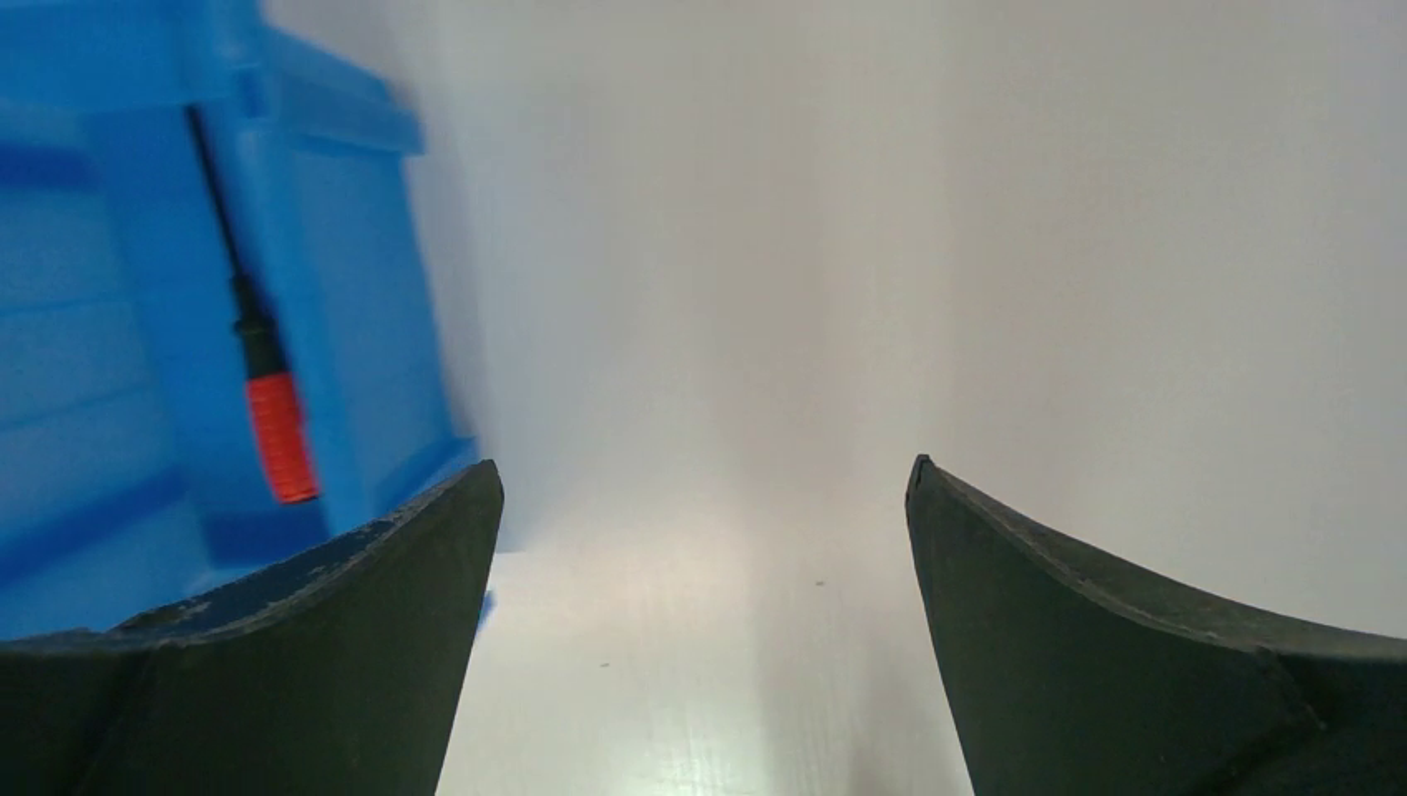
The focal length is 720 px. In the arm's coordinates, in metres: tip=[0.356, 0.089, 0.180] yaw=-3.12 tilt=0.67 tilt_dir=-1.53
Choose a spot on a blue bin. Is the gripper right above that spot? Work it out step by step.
Blue bin: at (143, 518)
Going straight down, the gripper lands at: (711, 352)
Offset right in the image ~ -0.239 m
Offset up in the image ~ -0.065 m
Image right, in the arm's axes = (cos(yaw), sin(yaw)) = (cos(-3.12), sin(-3.12)) = (-1.000, -0.022)
Image up, in the arm's axes = (-sin(yaw), cos(yaw)) = (0.022, -1.000)
Move = offset right * image right + offset up * image up = -0.239 * (-1.000, -0.022) + (-0.065) * (0.022, -1.000) = (0.238, 0.070) m
New position = tip + move = (0.356, 0.089) + (0.238, 0.070) = (0.594, 0.159) m
Length of the move = sqrt(0.238**2 + 0.070**2) = 0.248 m
Lined up (within 0.02 m)? 0.248 >= 0.02, so no
